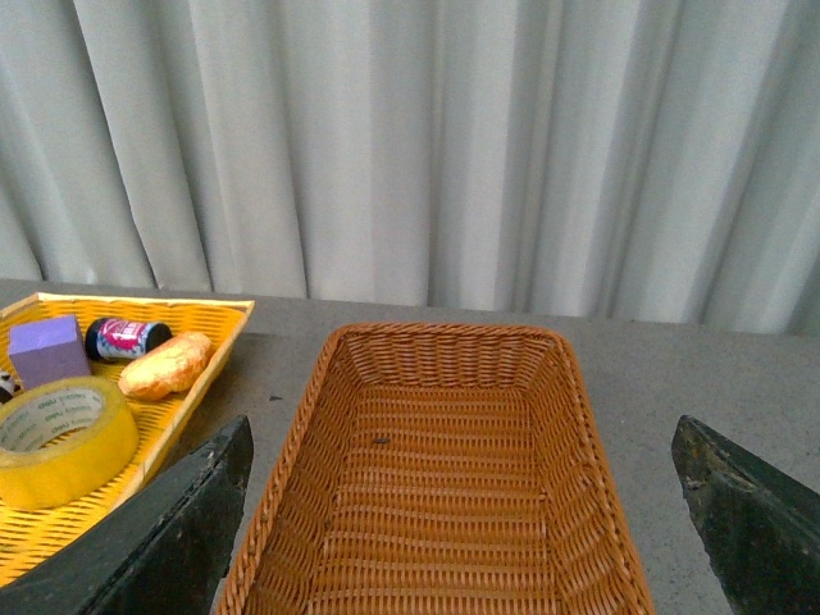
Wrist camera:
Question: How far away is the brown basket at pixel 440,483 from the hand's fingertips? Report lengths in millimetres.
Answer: 347 mm

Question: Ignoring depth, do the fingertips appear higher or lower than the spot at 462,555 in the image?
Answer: higher

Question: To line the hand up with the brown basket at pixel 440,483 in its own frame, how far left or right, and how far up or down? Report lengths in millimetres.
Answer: 16 mm to the right, 266 mm down

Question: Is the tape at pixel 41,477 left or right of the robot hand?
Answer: left

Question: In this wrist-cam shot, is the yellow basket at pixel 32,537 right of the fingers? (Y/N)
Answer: N

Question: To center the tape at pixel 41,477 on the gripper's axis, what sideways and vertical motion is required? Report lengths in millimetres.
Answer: 301 mm to the left, 243 mm down

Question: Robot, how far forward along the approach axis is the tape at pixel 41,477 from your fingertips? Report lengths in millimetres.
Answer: 205 mm

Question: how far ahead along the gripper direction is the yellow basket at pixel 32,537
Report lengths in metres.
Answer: 0.176 m

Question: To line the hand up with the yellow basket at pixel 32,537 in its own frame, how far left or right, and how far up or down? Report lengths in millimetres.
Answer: 302 mm to the left, 277 mm down

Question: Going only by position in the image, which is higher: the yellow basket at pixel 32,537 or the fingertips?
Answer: the fingertips

